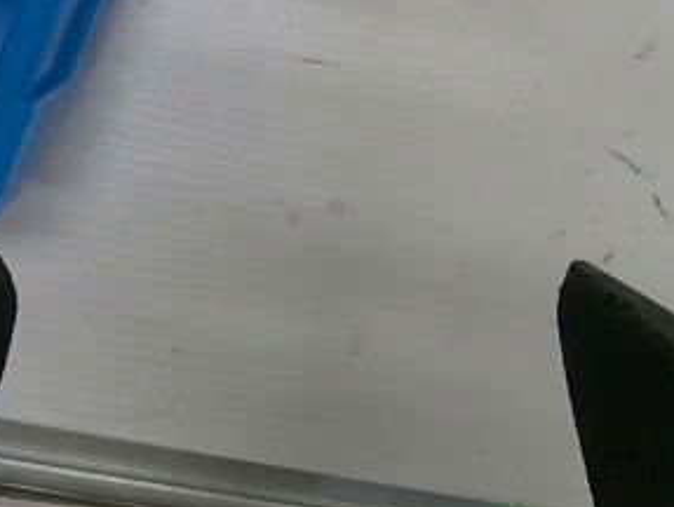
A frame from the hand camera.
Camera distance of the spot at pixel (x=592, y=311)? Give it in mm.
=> roughly 133 millimeters
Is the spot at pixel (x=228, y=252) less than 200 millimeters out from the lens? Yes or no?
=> no
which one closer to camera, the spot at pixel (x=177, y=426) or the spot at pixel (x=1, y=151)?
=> the spot at pixel (x=1, y=151)
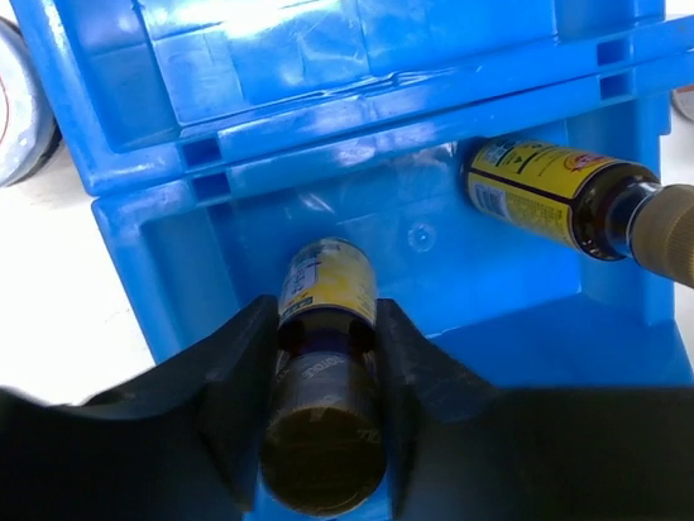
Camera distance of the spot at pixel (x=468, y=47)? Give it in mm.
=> roughly 254 millimeters
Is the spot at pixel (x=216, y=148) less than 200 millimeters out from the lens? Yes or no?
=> yes
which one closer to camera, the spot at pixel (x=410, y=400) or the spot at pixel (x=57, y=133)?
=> the spot at pixel (x=410, y=400)
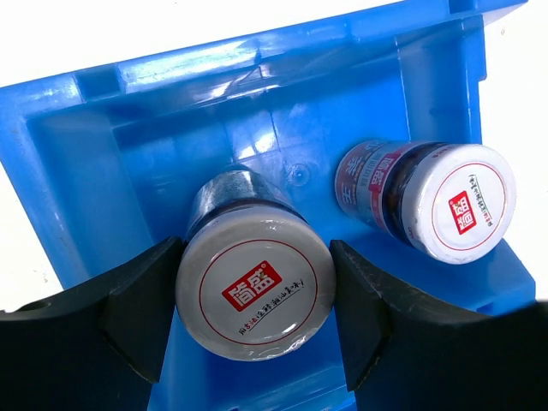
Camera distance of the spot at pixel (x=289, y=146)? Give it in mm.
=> roughly 235 millimeters
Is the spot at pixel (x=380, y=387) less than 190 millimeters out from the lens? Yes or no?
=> yes
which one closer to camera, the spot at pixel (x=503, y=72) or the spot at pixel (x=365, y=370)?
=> the spot at pixel (x=365, y=370)
